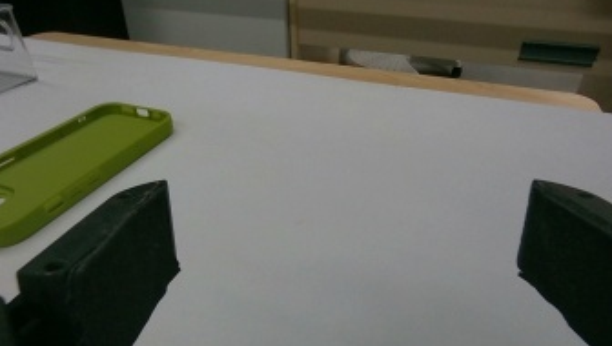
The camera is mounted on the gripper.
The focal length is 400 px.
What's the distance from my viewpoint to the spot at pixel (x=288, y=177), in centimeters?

Depth: 26.6 cm.

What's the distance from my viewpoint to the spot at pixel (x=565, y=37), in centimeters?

Depth: 120.5 cm.

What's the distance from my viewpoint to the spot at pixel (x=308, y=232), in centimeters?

Depth: 22.2 cm.

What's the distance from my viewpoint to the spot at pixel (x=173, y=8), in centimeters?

Depth: 162.2 cm.

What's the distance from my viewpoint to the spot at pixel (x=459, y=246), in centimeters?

Depth: 20.9 cm.

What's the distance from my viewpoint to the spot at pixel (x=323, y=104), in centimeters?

Depth: 35.9 cm.

